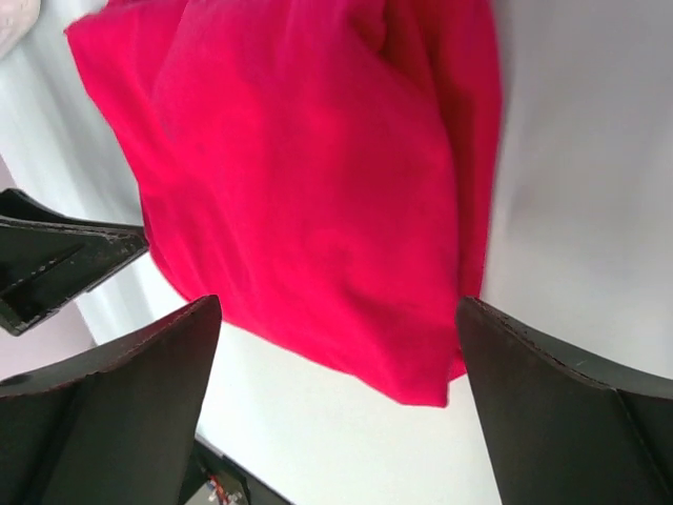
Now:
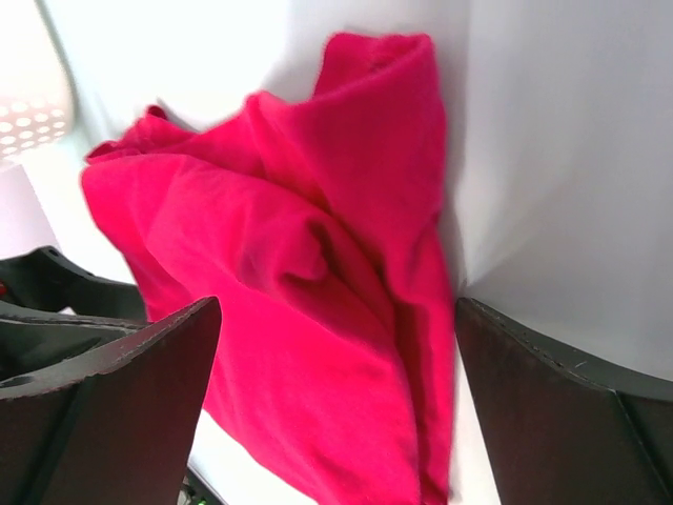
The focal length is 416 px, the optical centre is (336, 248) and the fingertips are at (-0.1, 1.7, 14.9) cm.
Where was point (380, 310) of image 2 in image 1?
[432, 97]
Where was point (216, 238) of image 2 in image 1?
[245, 47]
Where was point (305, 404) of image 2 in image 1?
[338, 240]
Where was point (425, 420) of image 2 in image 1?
[462, 243]
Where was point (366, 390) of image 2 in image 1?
[414, 193]
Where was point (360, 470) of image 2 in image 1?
[397, 297]
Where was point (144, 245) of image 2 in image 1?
[145, 109]
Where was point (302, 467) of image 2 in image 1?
[330, 318]
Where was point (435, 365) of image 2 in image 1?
[476, 174]
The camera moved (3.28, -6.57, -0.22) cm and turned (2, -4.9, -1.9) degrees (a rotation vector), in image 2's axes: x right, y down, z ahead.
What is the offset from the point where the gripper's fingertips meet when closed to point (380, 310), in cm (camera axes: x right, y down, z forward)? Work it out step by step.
Match in image 1: (432, 97)
Lens distortion: small
Without the rotation = (432, 97) rotated by (-2, 4.9, 1.9) degrees = (474, 114)
Parallax in y = 114 - 310 = -196 px
Pixels from centre = 114 - 248 = -134 px
Depth = (focal length · move down - pixels from centre · move ahead) / parallax = (416 · (-6.57) - (-134) · (-0.22)) / (-196) = (-2733.12 - 29.48) / (-196) = -2762.6 / (-196) = 14.1 cm
Right of the camera = (x - centre x) · depth / focal length = (380 - 336) · 14.1 / 416 = 1.5 cm
Down from the camera = (y - centre y) · depth / focal length = (310 - 248) · 14.1 / 416 = 2.1 cm
Offset = (right, down, depth) - fingertips = (1.5, 2.1, 14.1) - (-0.1, 1.7, 14.9) = (1.6, 0.4, -0.8) cm
Is that point where the fingertips would close? yes
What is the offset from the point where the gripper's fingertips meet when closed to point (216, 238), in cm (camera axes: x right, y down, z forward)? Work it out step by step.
Match in image 1: (245, 47)
Lens distortion: small
Without the rotation = (245, 47) rotated by (-2, 4.9, 1.9) degrees = (289, 65)
Parallax in y = 65 - 238 = -173 px
Pixels from centre = 65 - 248 = -183 px
Depth = (focal length · move down - pixels from centre · move ahead) / parallax = (416 · (-6.57) - (-183) · (-0.22)) / (-173) = (-2733.12 - 40.26) / (-173) = -2773.38 / (-173) = 16.0 cm
Right of the camera = (x - centre x) · depth / focal length = (216 - 336) · 16.0 / 416 = -4.6 cm
Down from the camera = (y - centre y) · depth / focal length = (238 - 248) · 16.0 / 416 = -0.4 cm
Offset = (right, down, depth) - fingertips = (-4.6, -0.4, 16.0) - (-0.1, 1.7, 14.9) = (-4.5, -2.1, 1.1) cm
Is that point where the fingertips would close? no
